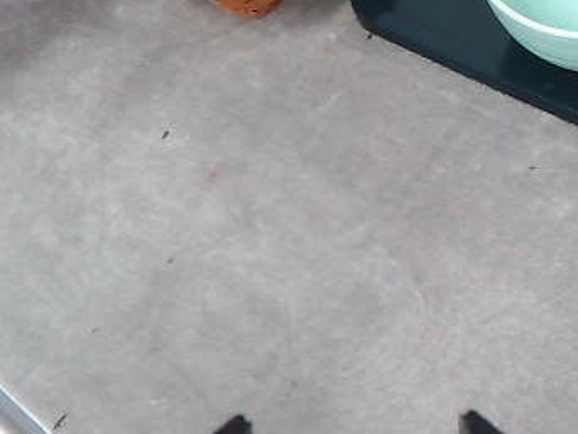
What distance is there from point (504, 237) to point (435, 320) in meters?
0.047

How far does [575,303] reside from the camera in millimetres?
301

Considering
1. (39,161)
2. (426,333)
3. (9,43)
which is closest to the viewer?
(426,333)

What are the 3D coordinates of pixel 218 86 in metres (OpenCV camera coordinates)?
(-0.038, -0.071, 0.423)

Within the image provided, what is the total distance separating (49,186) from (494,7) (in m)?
0.258

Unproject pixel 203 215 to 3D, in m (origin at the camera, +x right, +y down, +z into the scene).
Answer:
(-0.043, -0.001, 0.388)

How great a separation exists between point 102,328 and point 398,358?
0.496 ft

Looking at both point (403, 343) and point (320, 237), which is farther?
point (320, 237)

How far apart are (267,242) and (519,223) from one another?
0.388 ft

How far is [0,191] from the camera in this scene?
1.466ft

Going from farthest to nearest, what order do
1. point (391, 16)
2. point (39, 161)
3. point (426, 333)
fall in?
point (39, 161) > point (391, 16) > point (426, 333)

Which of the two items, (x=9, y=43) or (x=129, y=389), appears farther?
(x=9, y=43)

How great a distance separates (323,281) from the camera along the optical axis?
0.347m

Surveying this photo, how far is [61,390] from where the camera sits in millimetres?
374

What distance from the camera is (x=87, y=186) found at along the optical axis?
42.5 centimetres

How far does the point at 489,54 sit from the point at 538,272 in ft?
0.381

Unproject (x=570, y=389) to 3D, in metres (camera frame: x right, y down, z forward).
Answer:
(0.110, 0.067, 0.288)

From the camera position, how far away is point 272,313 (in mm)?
349

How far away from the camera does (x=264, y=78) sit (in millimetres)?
414

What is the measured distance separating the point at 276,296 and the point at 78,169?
0.490 ft

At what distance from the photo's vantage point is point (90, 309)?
388 mm

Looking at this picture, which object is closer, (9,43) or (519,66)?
(519,66)

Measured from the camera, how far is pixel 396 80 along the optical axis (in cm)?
38.2
